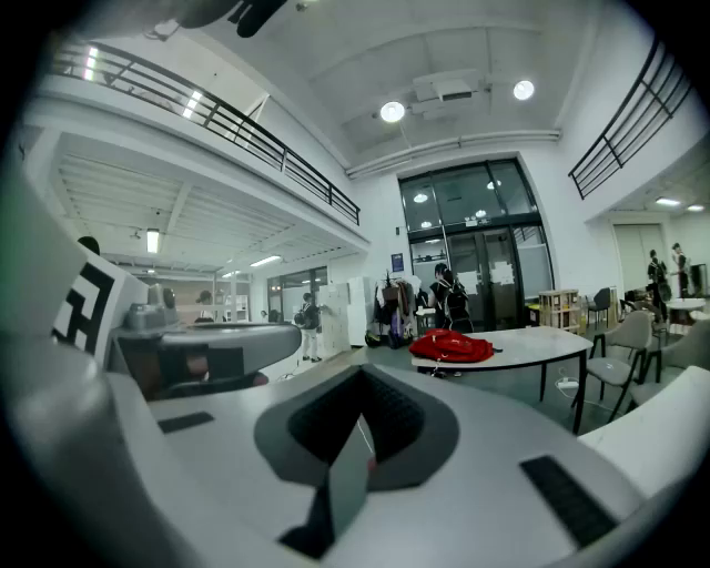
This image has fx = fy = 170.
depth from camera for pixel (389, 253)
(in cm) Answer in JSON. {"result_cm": 409.8}
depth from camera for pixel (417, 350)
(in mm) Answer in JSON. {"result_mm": 963}
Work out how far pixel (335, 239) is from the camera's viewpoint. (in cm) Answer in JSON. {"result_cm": 333.8}
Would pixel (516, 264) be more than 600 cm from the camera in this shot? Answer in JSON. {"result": false}
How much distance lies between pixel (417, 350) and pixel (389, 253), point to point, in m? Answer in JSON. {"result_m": 3.362}
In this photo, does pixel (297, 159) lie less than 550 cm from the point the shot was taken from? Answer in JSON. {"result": true}
